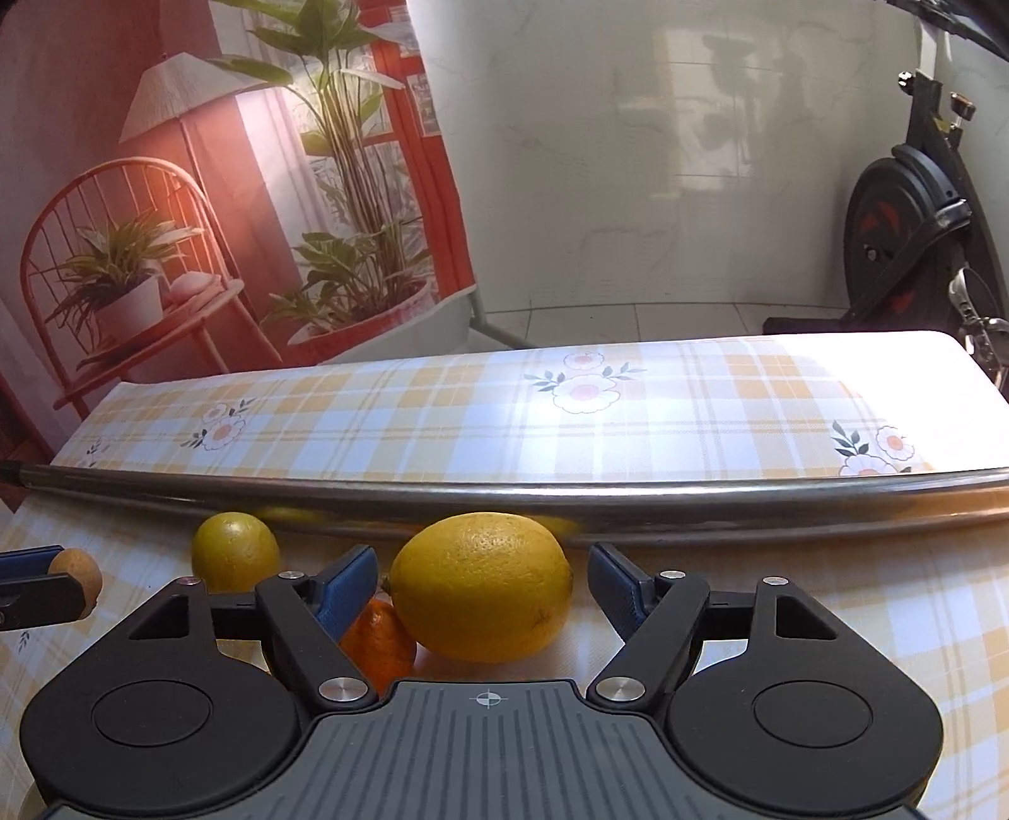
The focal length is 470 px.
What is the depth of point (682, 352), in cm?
28.8
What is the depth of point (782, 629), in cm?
7.6
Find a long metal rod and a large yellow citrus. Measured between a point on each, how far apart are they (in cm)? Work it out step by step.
Long metal rod: pixel (804, 508), depth ≈ 15.6 cm
Large yellow citrus: pixel (481, 585), depth ≈ 14.1 cm
Difference in the image plane ≈ 13.0 cm
Depth difference = 15.6 - 14.1 = 1.5 cm
Total distance = √(difference in the image plane² + depth difference²) = √(13.0² + 1.5²) = 13.1 cm
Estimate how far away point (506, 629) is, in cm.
14.1
